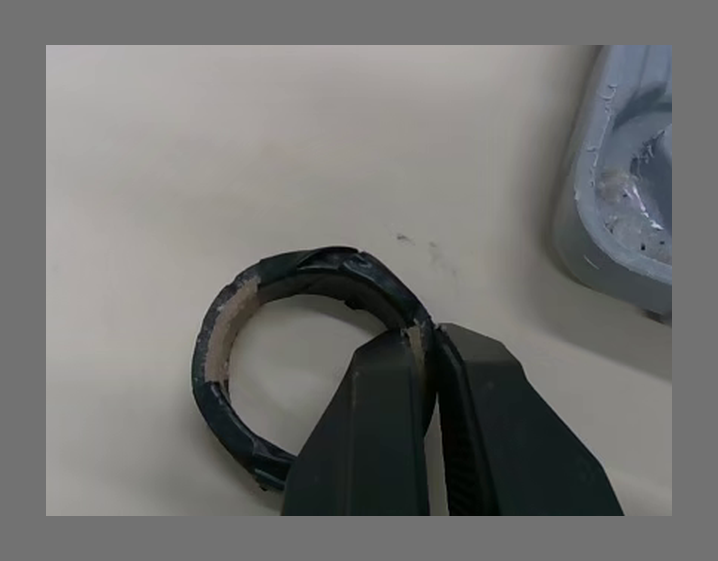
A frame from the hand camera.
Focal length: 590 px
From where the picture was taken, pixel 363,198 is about 123 mm away.
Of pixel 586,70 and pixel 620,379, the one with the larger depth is pixel 586,70.
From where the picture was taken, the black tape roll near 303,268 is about 103 mm away.
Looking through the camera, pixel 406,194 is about 123 mm away.
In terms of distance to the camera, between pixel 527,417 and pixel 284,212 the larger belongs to pixel 284,212.
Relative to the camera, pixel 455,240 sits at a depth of 119 mm.
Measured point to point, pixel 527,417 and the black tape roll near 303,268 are 48 mm apart.
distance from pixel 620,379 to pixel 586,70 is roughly 72 mm
